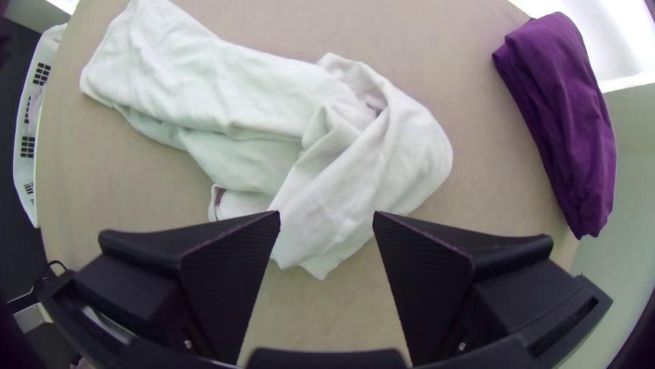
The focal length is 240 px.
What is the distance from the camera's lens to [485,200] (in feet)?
0.735

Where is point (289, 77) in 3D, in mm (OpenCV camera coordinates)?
(-29, -60, 170)

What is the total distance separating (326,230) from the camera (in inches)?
5.92

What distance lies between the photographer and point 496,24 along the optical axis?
0.223m

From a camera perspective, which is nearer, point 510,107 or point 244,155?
point 244,155

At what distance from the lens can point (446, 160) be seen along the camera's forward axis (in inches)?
6.53

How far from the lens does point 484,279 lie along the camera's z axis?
0.125 ft

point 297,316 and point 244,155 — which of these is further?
point 297,316

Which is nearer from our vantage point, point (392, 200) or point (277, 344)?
point (392, 200)

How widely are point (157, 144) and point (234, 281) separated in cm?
22.6

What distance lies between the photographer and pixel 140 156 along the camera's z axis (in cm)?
21.0

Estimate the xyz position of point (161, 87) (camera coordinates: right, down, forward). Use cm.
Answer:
(-16.5, -6.9, 18.1)

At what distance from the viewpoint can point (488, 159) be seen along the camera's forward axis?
224 mm

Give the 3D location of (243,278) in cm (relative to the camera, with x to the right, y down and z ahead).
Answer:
(-2.9, 4.2, 6.9)

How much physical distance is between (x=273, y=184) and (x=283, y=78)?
8.0 cm

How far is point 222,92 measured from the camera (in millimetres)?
173

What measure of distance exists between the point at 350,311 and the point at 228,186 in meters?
0.187

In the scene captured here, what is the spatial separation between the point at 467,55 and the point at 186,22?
1.113 ft

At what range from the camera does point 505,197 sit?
8.86 inches

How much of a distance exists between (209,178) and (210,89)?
0.089 metres

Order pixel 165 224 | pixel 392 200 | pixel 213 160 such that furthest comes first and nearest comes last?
pixel 165 224 → pixel 213 160 → pixel 392 200

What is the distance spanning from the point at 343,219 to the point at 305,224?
25 mm

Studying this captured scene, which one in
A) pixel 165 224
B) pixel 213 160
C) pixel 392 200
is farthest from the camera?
pixel 165 224
